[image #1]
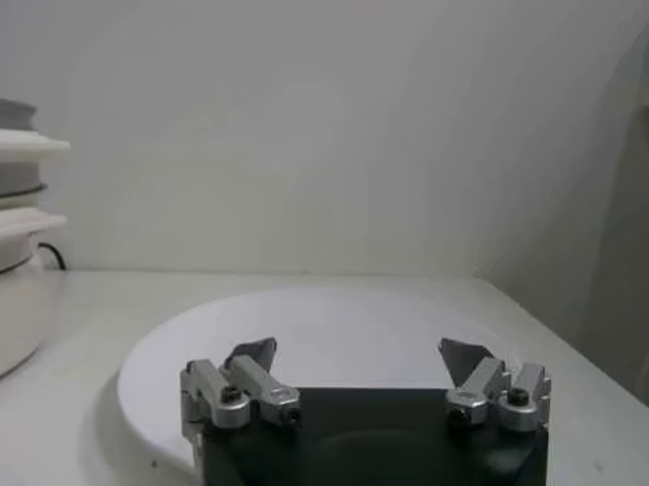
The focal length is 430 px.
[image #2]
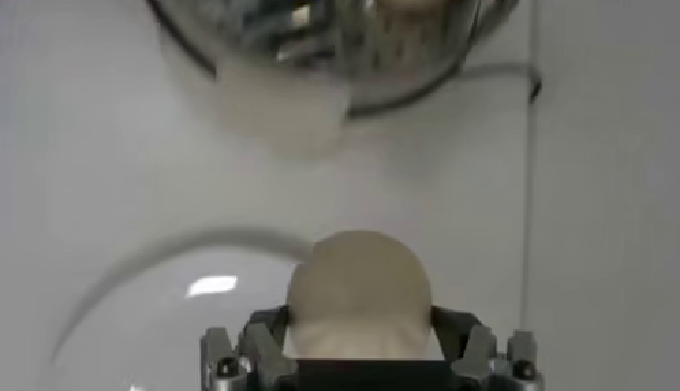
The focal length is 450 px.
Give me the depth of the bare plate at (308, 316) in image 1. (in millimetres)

475 mm

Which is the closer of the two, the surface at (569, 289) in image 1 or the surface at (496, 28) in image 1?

the surface at (496, 28) in image 1

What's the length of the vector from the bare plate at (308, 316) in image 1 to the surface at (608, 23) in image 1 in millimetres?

589 mm

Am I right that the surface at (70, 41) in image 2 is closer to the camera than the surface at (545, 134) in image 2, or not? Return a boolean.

true

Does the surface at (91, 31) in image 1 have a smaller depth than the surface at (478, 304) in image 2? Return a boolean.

false

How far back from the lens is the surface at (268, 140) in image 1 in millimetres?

626 mm

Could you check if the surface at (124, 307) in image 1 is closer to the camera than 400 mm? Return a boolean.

false

